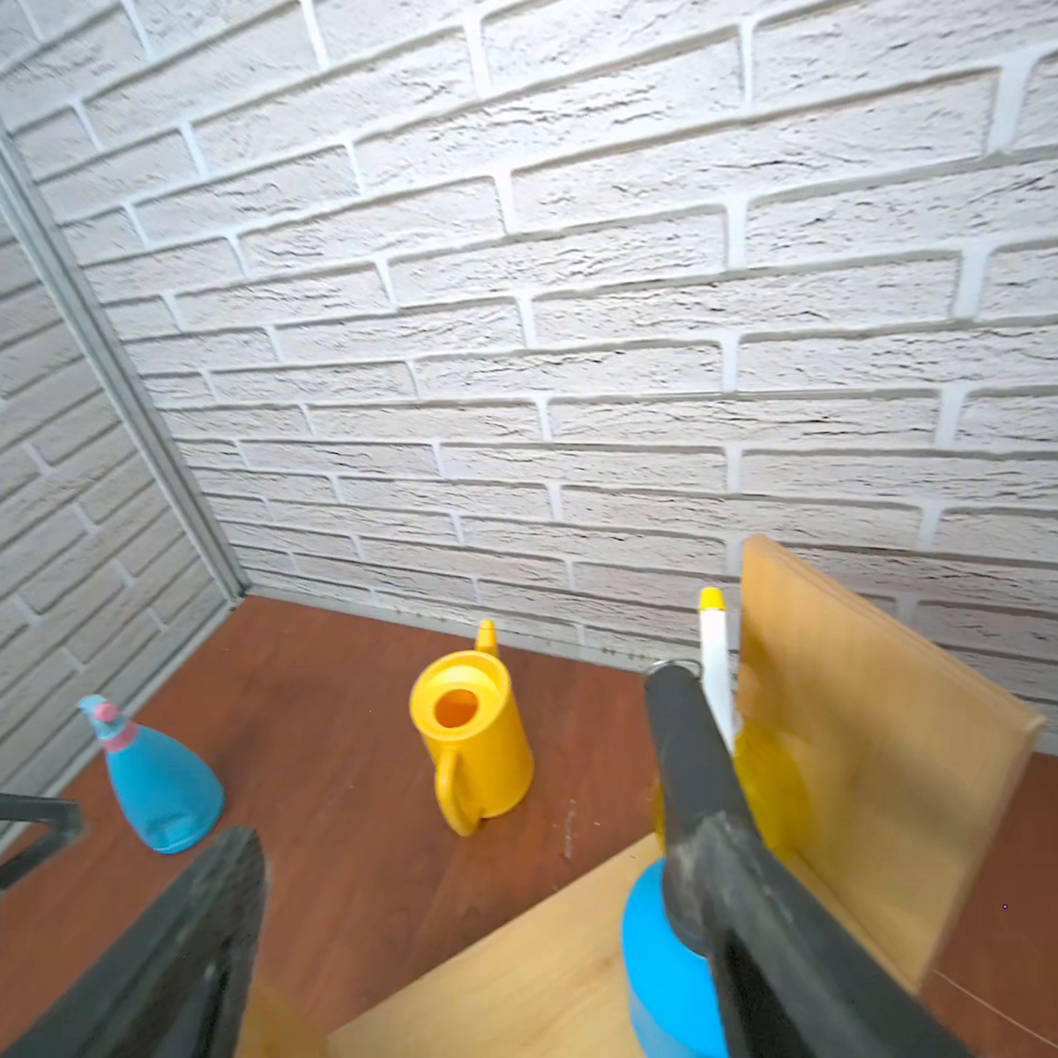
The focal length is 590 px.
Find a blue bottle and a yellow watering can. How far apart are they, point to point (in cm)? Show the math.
Blue bottle: at (170, 795), depth ≈ 60.3 cm
Yellow watering can: at (464, 711), depth ≈ 56.4 cm
Offset in the image plane ≈ 31.3 cm
Depth offset = 60.3 − 56.4 = 3.9 cm
Distance = √(offset in the image plane² + depth offset²) = √(31.3² + 3.9²) = 31.5 cm
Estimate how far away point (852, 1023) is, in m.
0.063
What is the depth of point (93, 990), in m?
0.063
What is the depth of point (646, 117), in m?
0.414
